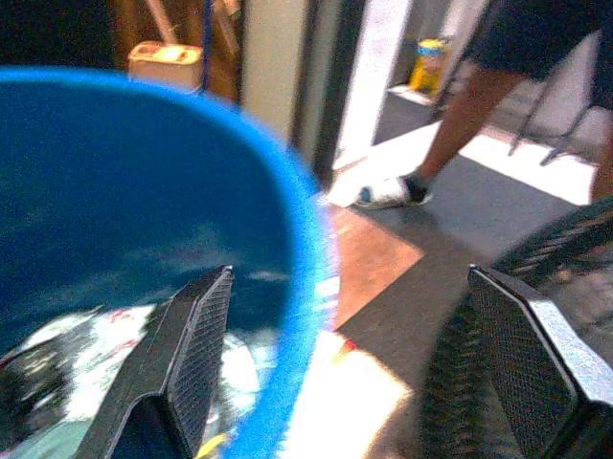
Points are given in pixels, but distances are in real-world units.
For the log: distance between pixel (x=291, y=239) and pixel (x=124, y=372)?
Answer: 10.2 cm
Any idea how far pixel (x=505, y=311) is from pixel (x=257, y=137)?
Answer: 15.6 cm
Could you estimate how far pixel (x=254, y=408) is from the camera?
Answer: 10.3 cm
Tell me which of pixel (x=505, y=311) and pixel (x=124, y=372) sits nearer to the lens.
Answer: Pixel (x=124, y=372)
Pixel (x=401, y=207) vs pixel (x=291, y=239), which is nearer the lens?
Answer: Pixel (x=291, y=239)
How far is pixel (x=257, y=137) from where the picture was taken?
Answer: 21.0 cm
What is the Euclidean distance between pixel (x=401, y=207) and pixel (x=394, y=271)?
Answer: 31.4 cm
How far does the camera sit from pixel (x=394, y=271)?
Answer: 96.7 cm
